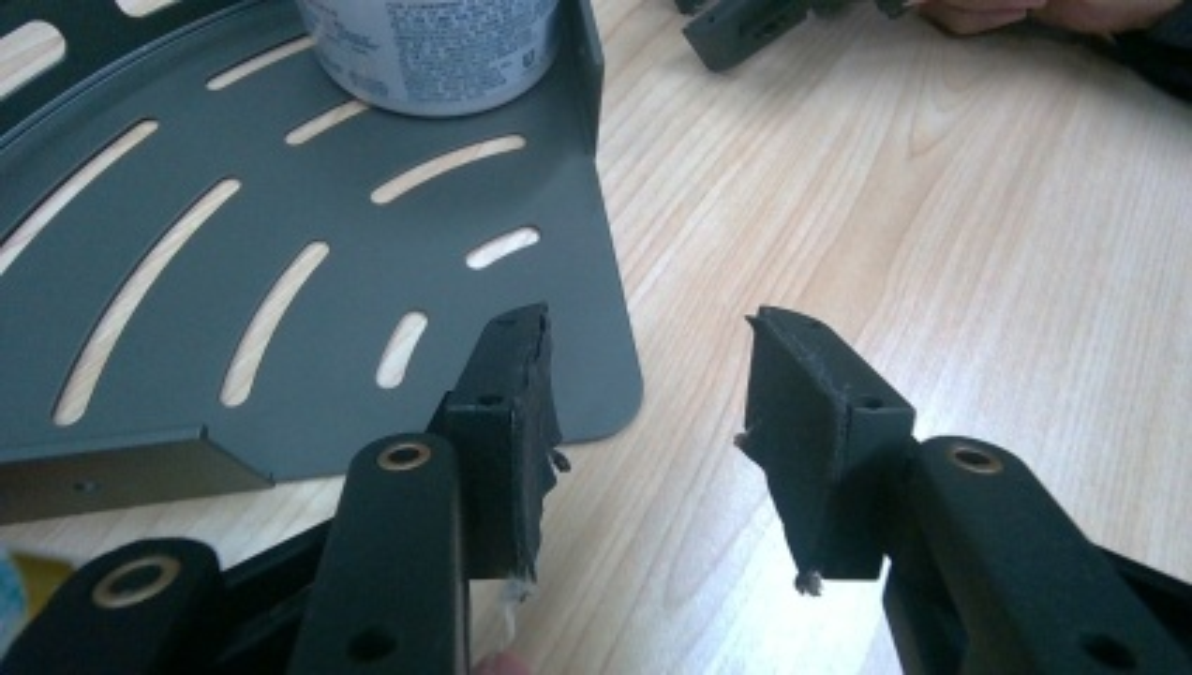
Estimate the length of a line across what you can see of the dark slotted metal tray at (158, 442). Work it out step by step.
Real size ≈ 17.7 cm
Edges: (15, 261), (614, 261)
Size in pixels = 614 - 15 = 599 px
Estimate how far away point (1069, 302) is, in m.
0.204
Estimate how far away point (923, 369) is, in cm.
18.7
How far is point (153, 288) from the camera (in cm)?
17.8
